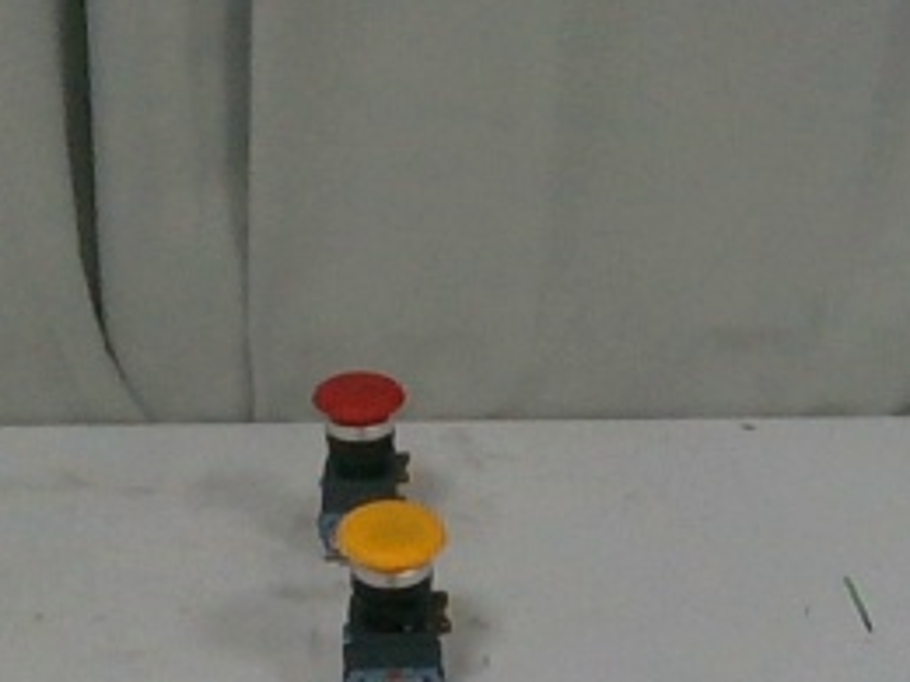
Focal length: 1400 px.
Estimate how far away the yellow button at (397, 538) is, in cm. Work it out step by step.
True span ≈ 3.6 cm
Endpoints: (337, 538), (442, 538)
Span in the image = 442 − 337 = 105 px
Depth = focal length × true span ÷ span in the image = 1400 × 3.6 ÷ 105 = 48.0 cm
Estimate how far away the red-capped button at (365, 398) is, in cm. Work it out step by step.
True span ≈ 3.7 cm
Endpoints: (313, 398), (404, 398)
Span in the image = 404 − 313 = 91 px
Depth = focal length × true span ÷ span in the image = 1400 × 3.7 ÷ 91 = 56.9 cm
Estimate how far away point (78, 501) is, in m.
0.646
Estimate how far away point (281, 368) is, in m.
0.681
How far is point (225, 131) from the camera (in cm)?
60.3
